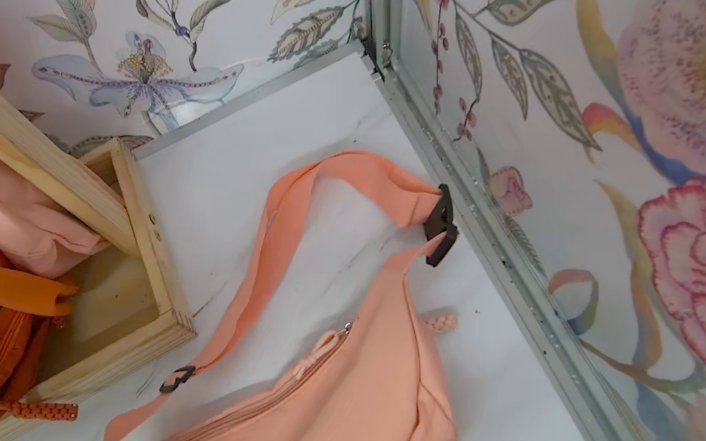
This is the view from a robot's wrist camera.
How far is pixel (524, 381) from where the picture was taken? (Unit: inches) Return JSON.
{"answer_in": 15.8}
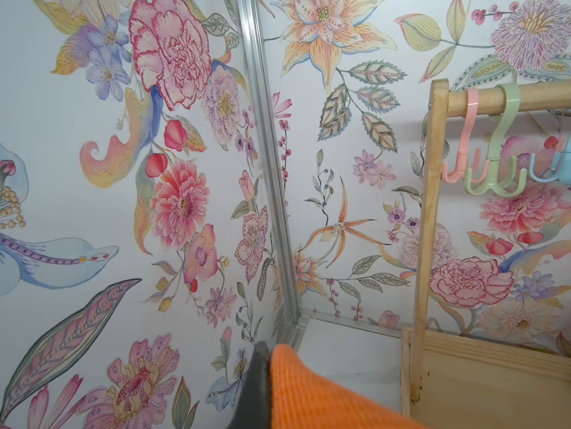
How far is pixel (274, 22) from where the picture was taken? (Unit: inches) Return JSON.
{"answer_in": 21.2}
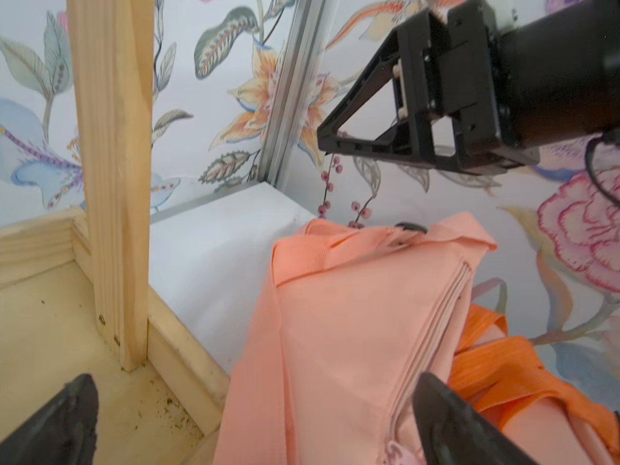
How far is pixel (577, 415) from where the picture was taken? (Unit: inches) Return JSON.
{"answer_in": 9.9}
